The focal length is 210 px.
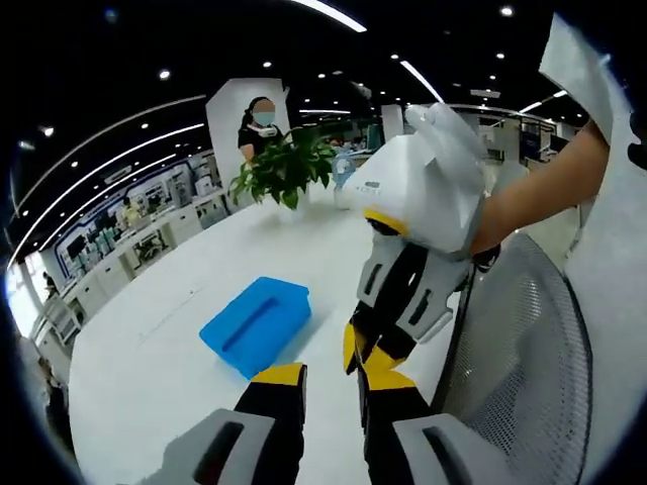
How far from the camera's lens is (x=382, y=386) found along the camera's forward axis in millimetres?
79

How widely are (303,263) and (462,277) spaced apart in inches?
16.52

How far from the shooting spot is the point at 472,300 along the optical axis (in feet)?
0.95

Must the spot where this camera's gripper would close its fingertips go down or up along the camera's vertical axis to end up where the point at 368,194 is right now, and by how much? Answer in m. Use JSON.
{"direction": "up", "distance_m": 0.091}

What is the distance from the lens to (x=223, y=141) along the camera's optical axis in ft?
7.73

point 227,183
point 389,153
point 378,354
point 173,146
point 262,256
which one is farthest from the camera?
point 173,146

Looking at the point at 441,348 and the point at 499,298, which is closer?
the point at 499,298

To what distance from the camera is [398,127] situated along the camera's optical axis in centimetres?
469.0

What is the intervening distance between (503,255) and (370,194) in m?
0.28

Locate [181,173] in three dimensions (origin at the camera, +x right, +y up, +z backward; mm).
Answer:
(-3681, 2072, -3828)

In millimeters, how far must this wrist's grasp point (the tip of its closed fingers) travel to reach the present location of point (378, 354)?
46

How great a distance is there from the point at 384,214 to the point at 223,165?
3.27 m

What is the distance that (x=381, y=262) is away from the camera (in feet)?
0.55

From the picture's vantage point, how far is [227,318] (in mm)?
322

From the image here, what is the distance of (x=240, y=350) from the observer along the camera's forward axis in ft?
0.99

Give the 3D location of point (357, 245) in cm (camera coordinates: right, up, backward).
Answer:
(5.7, 3.6, -53.5)

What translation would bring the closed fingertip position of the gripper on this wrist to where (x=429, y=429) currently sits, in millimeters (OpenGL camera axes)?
(26, 5, 70)

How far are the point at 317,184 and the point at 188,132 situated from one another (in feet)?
14.14

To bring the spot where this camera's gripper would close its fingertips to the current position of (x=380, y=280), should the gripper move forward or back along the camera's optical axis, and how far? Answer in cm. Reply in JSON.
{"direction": "forward", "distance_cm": 4.9}

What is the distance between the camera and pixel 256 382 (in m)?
0.08

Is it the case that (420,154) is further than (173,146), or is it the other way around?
(173,146)

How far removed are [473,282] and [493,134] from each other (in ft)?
19.42

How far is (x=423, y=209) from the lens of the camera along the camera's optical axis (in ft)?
0.29

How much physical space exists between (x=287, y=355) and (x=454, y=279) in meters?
0.26

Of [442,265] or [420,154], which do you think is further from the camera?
[442,265]

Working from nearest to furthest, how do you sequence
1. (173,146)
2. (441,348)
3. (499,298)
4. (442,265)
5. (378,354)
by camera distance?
(442,265) < (378,354) < (499,298) < (441,348) < (173,146)

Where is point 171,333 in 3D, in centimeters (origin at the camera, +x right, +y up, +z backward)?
(-36.5, -16.6, -35.1)
